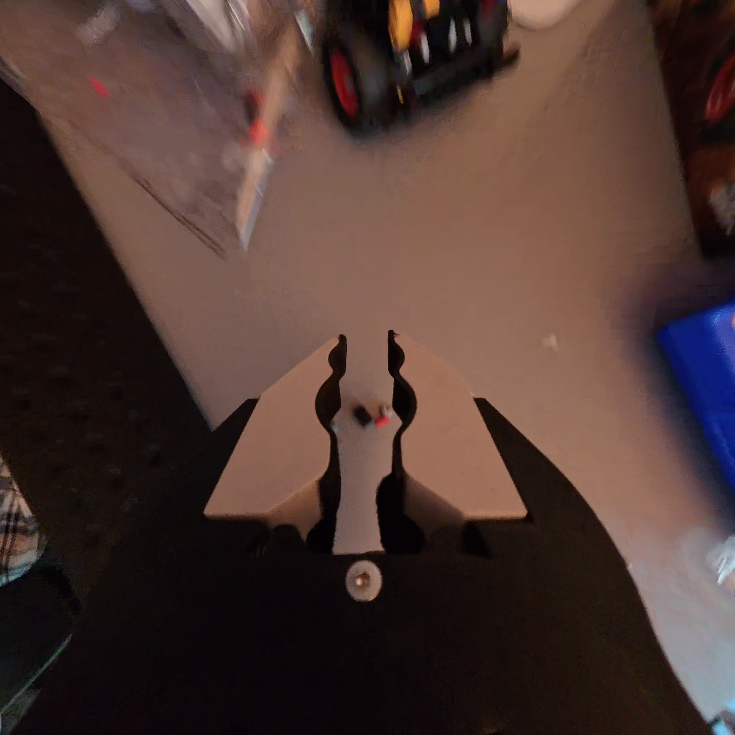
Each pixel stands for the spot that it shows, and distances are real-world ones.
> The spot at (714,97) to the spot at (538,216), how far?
0.147 meters
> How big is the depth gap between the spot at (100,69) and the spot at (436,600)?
0.163 meters
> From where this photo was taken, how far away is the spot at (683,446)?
0.228 meters
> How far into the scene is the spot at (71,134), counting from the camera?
0.205 meters
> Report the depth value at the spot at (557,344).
0.227 meters
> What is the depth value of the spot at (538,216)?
0.234 meters
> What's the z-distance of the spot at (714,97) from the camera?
0.224 meters
